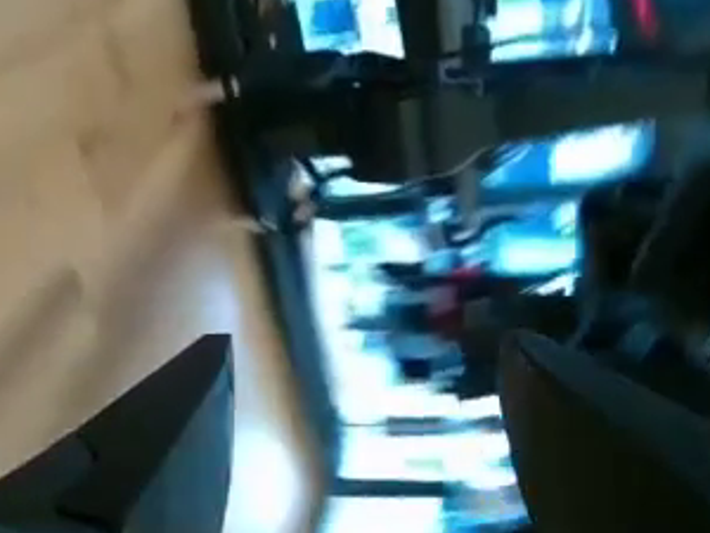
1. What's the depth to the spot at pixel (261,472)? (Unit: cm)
roughly 61.0 centimeters
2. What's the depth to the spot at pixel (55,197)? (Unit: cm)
roughly 34.6 centimeters
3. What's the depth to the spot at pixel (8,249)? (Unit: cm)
roughly 31.2 centimeters
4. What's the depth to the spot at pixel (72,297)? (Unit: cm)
roughly 35.7 centimeters
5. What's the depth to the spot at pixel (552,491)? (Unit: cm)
roughly 9.2 centimeters
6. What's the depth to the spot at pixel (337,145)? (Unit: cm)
roughly 55.8 centimeters
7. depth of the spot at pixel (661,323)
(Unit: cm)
roughly 19.8 centimeters
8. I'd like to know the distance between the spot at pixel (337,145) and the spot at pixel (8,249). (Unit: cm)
roughly 29.1 centimeters
